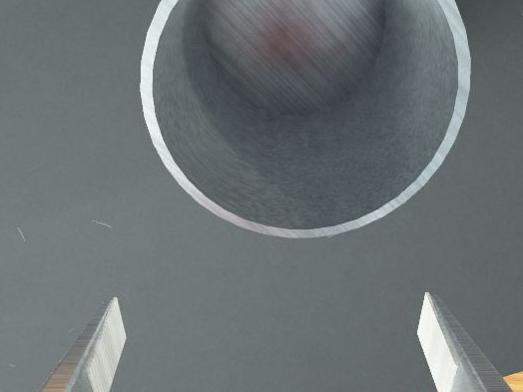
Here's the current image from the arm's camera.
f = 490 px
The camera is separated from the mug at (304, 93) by 9 inches.
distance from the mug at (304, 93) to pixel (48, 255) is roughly 7 inches
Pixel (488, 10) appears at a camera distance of 8 inches.
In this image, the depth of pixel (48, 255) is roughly 11 inches.
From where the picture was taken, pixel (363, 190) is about 6 inches away.
